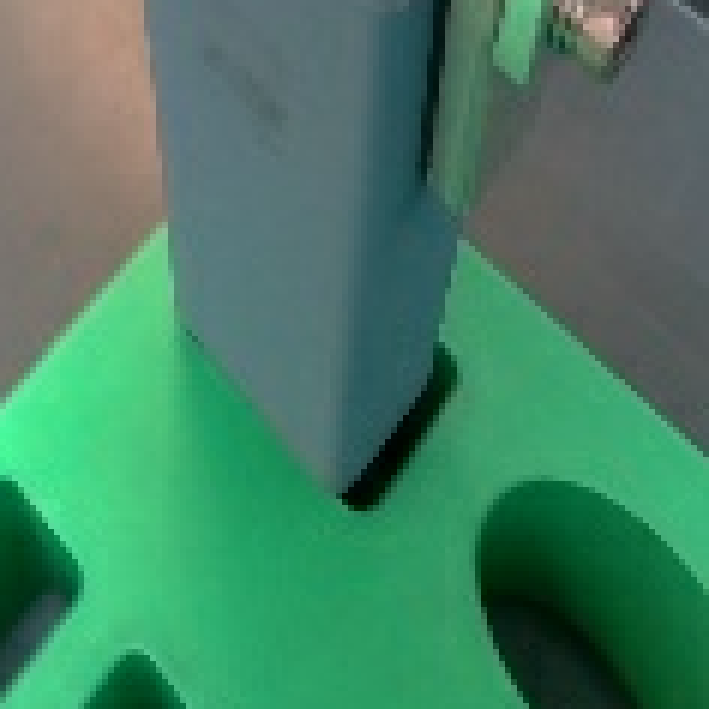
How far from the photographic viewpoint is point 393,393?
0.594 ft

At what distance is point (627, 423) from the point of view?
20.1 cm

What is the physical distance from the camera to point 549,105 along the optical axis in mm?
299

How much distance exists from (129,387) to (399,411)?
0.185 feet

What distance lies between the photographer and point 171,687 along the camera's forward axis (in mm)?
176

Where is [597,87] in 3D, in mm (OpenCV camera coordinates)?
(78, -65, 303)

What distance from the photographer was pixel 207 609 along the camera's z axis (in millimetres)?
180

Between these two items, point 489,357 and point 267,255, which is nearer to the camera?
point 267,255

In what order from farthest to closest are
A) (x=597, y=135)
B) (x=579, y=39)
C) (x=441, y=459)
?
(x=597, y=135) > (x=441, y=459) > (x=579, y=39)

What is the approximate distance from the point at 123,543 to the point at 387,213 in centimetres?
8.3

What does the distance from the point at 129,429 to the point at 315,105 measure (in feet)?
0.294

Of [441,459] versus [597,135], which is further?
[597,135]

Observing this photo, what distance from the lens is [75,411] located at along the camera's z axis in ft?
0.634

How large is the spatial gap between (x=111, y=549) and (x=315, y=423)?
0.147 feet

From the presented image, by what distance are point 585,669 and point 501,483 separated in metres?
0.057

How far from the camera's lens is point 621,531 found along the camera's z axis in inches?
7.84

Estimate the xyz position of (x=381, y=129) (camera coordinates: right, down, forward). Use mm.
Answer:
(3, -22, 118)

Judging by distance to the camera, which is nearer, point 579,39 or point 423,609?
point 579,39

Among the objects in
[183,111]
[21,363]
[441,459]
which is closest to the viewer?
[183,111]

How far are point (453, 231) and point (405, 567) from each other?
5.4 cm

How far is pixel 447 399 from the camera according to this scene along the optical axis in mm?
202

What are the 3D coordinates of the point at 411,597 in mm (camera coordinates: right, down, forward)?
(11, 34, 184)

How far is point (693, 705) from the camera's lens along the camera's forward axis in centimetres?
20.5
